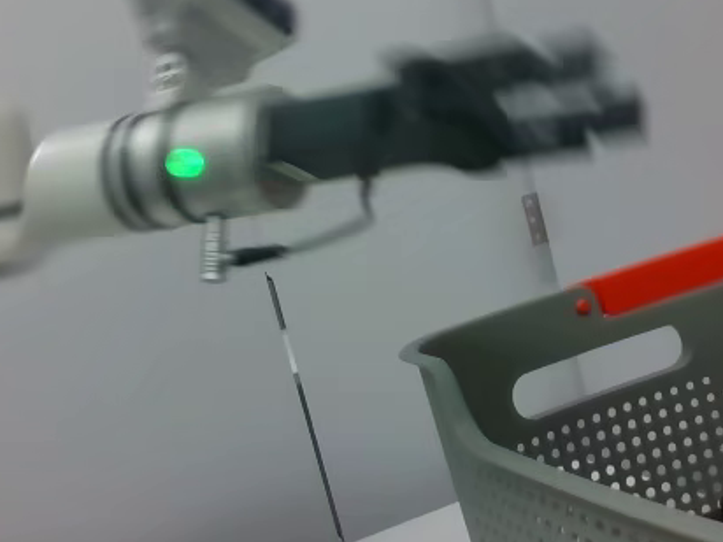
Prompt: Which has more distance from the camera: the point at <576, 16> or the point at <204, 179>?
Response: the point at <576, 16>

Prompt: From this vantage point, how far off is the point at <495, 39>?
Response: about 94.7 centimetres

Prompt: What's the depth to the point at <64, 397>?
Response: about 92.0 centimetres

